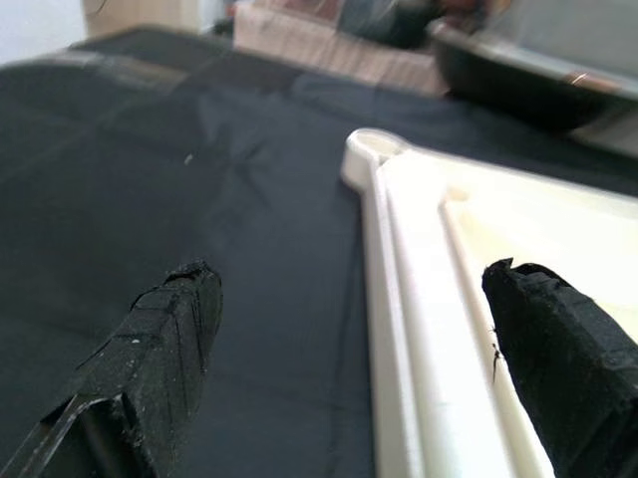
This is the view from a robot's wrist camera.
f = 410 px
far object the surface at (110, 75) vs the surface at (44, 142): surface at (110, 75)
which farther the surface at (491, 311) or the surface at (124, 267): surface at (124, 267)
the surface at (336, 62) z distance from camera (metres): 0.840
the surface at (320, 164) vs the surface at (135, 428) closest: surface at (135, 428)
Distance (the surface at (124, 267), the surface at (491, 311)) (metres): 0.176
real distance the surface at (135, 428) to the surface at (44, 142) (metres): 0.282
